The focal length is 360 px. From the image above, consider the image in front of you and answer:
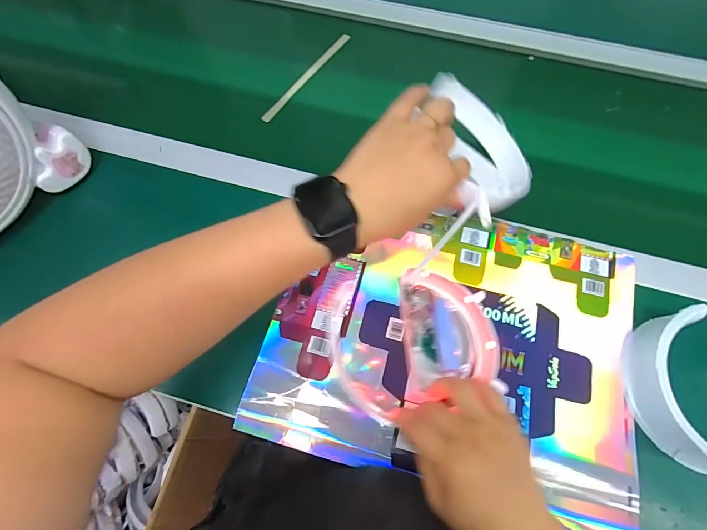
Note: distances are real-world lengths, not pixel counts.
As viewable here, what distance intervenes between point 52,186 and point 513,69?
66.1cm

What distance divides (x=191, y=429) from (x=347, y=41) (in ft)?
2.160

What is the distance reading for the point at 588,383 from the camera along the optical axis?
1.195 ft

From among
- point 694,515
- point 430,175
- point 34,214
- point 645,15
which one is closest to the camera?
point 430,175

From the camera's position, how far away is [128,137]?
0.457 m

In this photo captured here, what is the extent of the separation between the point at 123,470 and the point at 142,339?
0.646 meters

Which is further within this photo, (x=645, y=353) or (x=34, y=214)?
(x=34, y=214)

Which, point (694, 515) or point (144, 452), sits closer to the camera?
point (694, 515)

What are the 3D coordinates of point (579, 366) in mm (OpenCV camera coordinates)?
(230, 103, 370)

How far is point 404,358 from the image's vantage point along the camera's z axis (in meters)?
0.372

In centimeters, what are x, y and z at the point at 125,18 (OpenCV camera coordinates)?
(-50.0, -54.3, 80.2)

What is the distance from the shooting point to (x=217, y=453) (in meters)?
0.606

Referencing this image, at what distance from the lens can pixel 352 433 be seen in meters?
0.344

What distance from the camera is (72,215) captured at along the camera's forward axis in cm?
46.7

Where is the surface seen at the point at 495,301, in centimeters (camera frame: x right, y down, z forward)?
(15.5, 4.0, 39.7)

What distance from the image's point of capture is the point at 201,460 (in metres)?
0.593

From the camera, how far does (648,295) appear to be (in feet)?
1.276

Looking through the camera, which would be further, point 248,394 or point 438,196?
point 248,394

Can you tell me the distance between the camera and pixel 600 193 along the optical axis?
639 millimetres

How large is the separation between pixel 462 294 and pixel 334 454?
0.646 ft

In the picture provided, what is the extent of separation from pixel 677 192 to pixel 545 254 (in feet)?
1.259

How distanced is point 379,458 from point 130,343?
233 millimetres

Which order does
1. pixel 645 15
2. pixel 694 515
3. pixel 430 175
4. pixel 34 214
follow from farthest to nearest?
1. pixel 645 15
2. pixel 34 214
3. pixel 694 515
4. pixel 430 175
